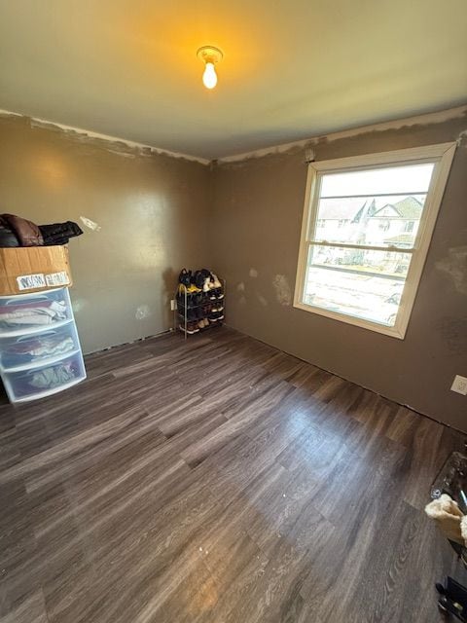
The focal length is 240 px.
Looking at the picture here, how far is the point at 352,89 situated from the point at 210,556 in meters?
2.50

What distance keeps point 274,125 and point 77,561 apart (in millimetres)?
2878

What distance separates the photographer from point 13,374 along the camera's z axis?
6.19 ft

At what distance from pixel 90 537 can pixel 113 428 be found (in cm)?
67

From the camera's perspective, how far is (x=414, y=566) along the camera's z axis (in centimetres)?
107

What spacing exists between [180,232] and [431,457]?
3.17 m

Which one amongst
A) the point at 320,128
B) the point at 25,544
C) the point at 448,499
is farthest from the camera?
the point at 320,128

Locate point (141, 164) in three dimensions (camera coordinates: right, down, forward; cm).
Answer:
(-98, -157, 256)

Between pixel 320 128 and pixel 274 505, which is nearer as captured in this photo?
pixel 274 505

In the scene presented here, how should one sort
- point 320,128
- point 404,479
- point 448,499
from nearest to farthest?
1. point 448,499
2. point 404,479
3. point 320,128

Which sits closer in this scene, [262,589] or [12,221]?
[262,589]

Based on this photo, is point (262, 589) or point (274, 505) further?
point (274, 505)

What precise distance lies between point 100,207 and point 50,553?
8.31 feet

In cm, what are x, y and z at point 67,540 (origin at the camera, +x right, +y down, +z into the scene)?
(-77, 107, 112)

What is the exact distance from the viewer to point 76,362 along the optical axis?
7.14ft

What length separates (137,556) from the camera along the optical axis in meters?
1.08

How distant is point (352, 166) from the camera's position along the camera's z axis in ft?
6.60

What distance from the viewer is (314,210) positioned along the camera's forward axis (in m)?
2.33

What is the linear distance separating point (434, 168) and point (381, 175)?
349 millimetres

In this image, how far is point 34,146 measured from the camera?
77.7 inches

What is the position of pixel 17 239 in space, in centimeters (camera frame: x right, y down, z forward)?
(-151, -50, 168)

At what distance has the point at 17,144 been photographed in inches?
74.8

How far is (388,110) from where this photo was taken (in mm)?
1606
